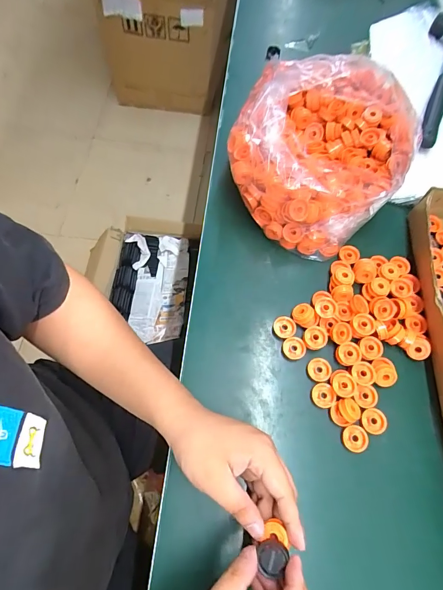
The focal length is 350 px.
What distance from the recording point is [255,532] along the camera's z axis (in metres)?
0.285

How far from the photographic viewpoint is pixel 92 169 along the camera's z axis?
1.480 metres

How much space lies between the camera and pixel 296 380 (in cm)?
39.4

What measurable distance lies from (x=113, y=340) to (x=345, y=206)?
30.2cm

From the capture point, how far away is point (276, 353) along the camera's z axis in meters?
0.405

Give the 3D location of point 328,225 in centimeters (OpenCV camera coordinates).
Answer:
(12.9, -8.3, 41.7)

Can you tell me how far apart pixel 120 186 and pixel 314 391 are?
1338mm

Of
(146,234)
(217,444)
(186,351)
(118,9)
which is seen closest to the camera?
(217,444)

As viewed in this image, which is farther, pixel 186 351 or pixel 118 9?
pixel 118 9

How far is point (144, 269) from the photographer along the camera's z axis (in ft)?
3.608

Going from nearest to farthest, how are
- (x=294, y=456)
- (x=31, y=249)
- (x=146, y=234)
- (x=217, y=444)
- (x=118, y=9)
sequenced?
(x=217, y=444)
(x=31, y=249)
(x=294, y=456)
(x=146, y=234)
(x=118, y=9)

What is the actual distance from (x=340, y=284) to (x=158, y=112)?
1522 millimetres

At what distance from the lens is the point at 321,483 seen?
1.164 ft

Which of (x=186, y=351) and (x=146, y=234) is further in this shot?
(x=146, y=234)

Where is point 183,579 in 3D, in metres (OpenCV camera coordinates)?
(-0.037, 0.273, 0.331)

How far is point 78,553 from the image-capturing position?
31.6 cm

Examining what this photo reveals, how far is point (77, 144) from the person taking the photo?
1.504 meters

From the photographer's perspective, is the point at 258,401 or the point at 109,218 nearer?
the point at 258,401

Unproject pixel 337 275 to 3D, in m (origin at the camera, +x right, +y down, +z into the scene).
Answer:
(0.141, -0.024, 0.420)

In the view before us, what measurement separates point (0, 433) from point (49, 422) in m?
0.062

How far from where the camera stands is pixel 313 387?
38.7cm

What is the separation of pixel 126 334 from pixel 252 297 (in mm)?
163

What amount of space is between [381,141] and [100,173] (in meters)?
1.284
